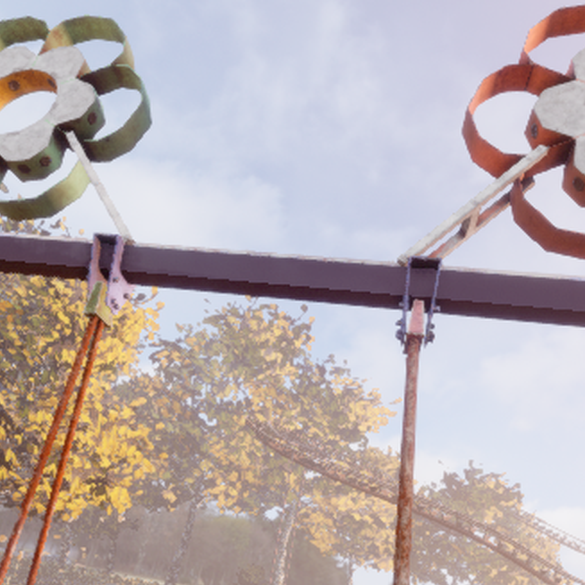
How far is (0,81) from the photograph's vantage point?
2705 millimetres

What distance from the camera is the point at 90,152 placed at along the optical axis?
2472 mm

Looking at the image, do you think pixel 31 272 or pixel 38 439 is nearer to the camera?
pixel 31 272

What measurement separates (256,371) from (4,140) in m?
73.3

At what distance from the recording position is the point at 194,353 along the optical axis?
251ft

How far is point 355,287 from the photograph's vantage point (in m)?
1.93

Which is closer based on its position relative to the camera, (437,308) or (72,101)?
(437,308)

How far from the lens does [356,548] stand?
69.1 meters

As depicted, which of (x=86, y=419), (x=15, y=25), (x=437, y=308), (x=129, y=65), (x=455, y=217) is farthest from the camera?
(x=86, y=419)

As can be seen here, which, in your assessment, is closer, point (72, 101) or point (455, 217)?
point (455, 217)

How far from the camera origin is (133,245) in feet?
6.83

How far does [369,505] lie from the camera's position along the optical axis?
70.5 m

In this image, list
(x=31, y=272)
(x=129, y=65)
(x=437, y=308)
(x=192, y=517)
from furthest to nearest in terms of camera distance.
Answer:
(x=192, y=517) → (x=129, y=65) → (x=31, y=272) → (x=437, y=308)

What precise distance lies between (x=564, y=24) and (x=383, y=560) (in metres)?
80.6

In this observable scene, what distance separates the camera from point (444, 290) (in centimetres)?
189

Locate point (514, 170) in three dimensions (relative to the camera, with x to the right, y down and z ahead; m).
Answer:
(0.73, -0.38, 2.07)

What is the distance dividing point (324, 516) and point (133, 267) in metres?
73.3

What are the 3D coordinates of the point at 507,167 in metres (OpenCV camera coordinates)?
(0.75, -0.42, 2.20)

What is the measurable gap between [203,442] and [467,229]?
65536mm

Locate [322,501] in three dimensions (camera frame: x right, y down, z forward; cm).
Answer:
(403, 2909, 7577)

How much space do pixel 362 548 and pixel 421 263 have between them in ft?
245

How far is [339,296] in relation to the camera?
1968 mm

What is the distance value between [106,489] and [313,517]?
48375mm
